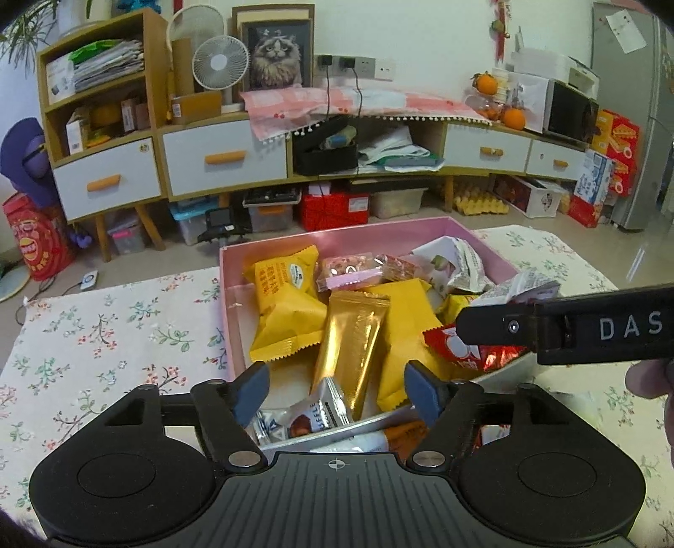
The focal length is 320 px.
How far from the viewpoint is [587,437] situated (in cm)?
5.4

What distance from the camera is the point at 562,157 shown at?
1098 millimetres

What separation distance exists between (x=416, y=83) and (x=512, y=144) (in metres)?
0.46

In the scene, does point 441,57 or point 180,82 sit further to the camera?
point 441,57

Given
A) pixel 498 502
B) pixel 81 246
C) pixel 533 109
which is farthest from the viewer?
pixel 533 109

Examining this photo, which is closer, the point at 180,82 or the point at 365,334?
the point at 365,334

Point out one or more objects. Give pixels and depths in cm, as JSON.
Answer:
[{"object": "floral tablecloth", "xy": [113, 320], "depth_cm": 25.1}, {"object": "pink box", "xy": [337, 238], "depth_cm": 29.9}, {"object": "small silver truffle packet", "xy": [306, 419], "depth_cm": 15.9}]

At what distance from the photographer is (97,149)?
24.99 inches

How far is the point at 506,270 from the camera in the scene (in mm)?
264

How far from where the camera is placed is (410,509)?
0.151ft

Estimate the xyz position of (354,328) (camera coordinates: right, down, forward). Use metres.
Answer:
(0.011, 0.024, 0.199)

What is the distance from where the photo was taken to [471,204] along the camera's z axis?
3.955 feet

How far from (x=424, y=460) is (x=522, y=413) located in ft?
0.12

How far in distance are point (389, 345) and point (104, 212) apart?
0.97 metres

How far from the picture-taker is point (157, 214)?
890 millimetres

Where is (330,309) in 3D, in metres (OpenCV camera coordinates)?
(-0.005, 0.012, 0.210)

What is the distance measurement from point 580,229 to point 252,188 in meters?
1.51

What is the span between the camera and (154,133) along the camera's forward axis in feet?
2.23
